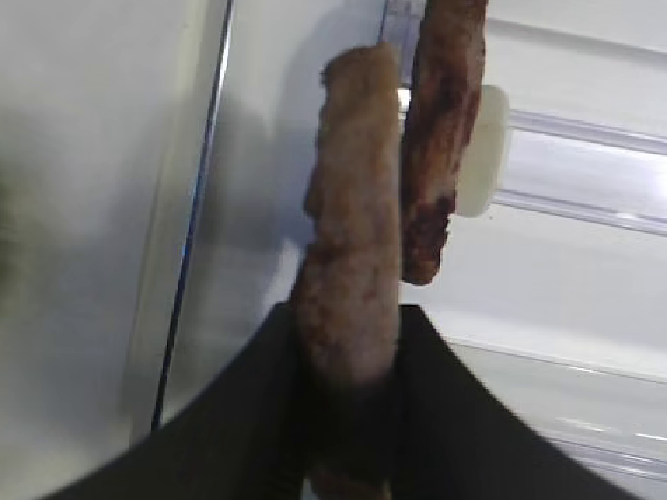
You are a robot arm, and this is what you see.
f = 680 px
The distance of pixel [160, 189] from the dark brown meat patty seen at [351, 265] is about 17.0 centimetres.
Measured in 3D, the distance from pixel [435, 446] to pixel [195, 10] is 20.9 centimetres.
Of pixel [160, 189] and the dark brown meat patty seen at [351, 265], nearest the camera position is the dark brown meat patty seen at [351, 265].
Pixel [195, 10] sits 24.4 centimetres from the camera.
